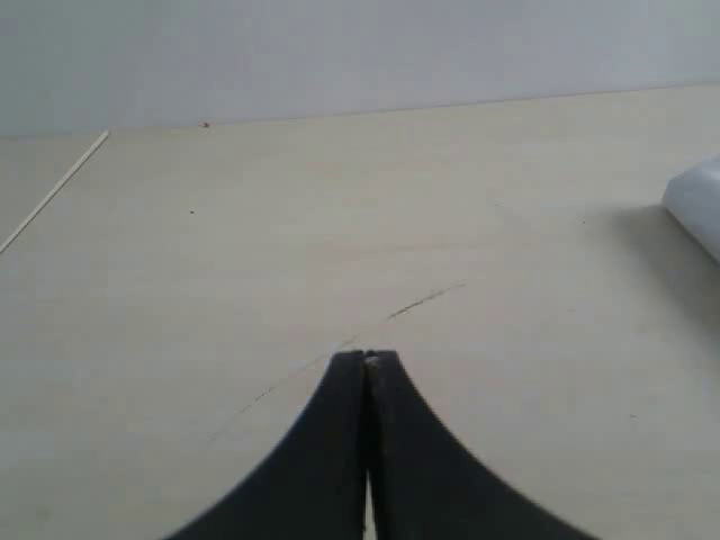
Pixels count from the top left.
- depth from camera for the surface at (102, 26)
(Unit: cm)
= 61.8
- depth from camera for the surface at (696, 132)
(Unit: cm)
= 55.4
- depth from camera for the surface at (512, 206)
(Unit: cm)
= 48.0
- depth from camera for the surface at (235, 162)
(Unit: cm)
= 60.4
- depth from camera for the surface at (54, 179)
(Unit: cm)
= 61.4
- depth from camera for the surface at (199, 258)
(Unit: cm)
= 46.4
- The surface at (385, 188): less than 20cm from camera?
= no
